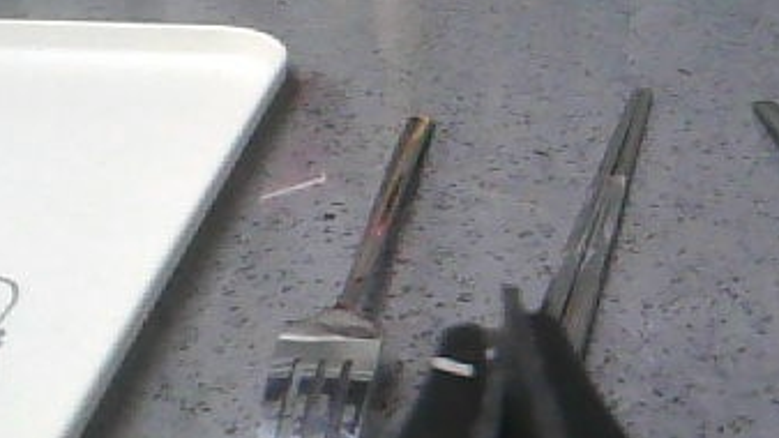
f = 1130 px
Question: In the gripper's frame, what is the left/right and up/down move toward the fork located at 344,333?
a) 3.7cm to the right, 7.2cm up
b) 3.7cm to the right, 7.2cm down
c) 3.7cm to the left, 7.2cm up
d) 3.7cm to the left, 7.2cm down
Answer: d) 3.7cm to the left, 7.2cm down

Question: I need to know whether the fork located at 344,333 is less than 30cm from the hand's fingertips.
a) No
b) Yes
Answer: b) Yes

